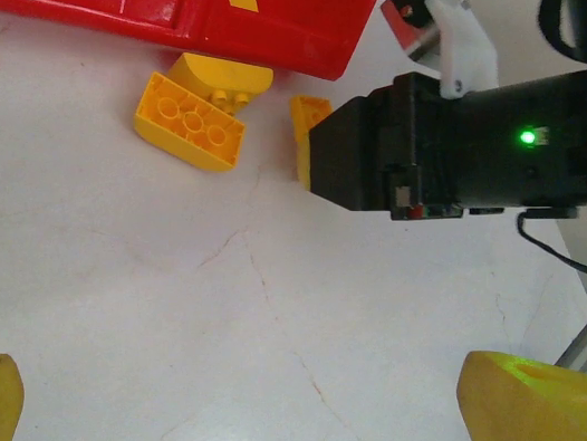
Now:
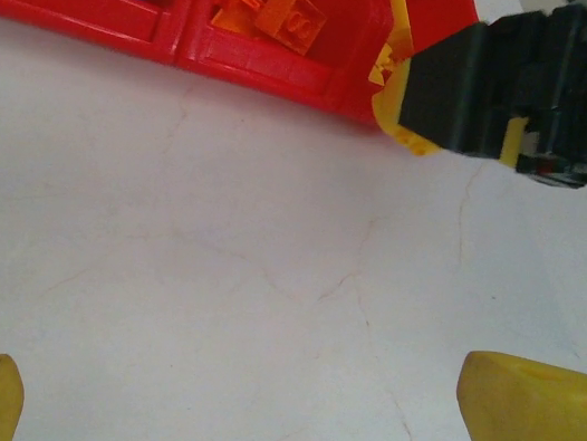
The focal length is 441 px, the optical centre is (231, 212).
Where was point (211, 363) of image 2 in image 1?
[64, 366]
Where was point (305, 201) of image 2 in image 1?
[174, 154]
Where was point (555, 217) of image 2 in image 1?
hidden
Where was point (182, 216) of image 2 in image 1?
[5, 193]
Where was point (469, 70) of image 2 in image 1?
moved
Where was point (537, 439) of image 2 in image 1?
on the gripper
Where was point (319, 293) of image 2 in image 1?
[201, 258]
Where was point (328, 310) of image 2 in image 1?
[213, 277]
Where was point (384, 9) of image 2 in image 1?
out of view
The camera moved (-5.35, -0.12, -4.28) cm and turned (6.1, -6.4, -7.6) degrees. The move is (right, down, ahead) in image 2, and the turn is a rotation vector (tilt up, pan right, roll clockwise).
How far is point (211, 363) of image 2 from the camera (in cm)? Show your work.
In image 1: (64, 366)
Lens distortion: small
Corrected for the turn = (64, 366) rotated by (-6.1, 6.4, 7.6) degrees = (91, 393)
Disparity in x = 91 − 211 = -120 px
Pixels from centre = 91 − 231 = -140 px
Depth = (focal length × move right − pixels from centre × move ahead) ÷ disparity = (441 × (-5.35) − (-140) × (-4.28)) ÷ (-120) = (-2359.35 − 599.2) ÷ (-120) = -2958.55 ÷ (-120) = 24.7 cm
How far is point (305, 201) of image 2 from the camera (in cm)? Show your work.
In image 1: (174, 154)
Lens distortion: small
Corrected for the turn = (174, 154) rotated by (-6.1, 6.4, 7.6) degrees = (229, 198)
Disparity in x = 229 − 305 = -76 px
Pixels from centre = 229 − 231 = -2 px
Depth = (focal length × move right − pixels from centre × move ahead) ÷ disparity = (441 × (-5.35) − (-2) × (-4.28)) ÷ (-76) = (-2359.35 − 8.56) ÷ (-76) = -2367.91 ÷ (-76) = 31.2 cm
